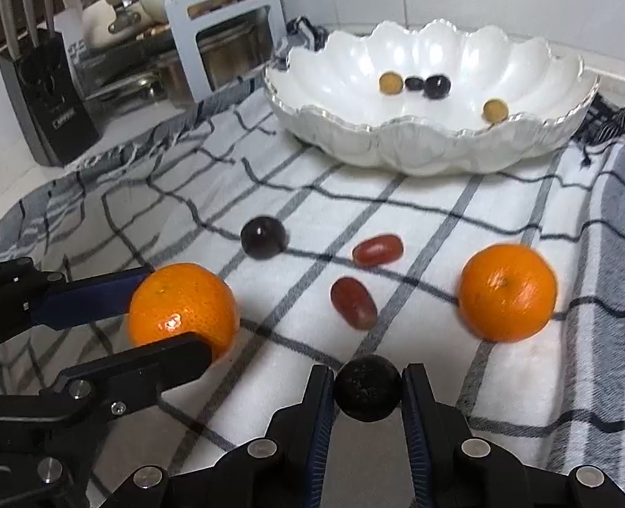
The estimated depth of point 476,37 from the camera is 35.3cm.
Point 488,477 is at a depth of 6.2cm.
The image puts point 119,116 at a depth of 61.6cm.
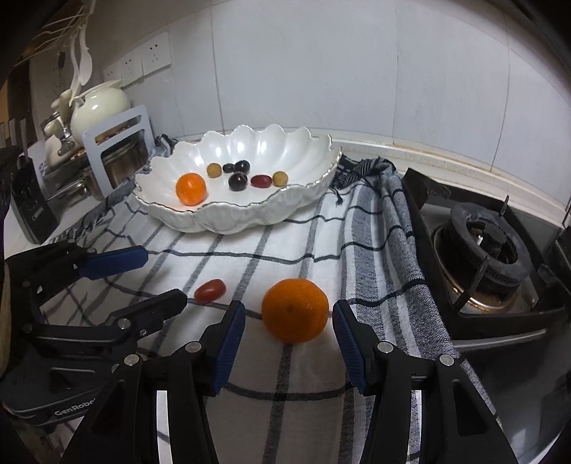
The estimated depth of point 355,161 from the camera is 34.3cm.
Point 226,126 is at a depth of 39.6cm.
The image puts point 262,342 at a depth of 15.5cm.
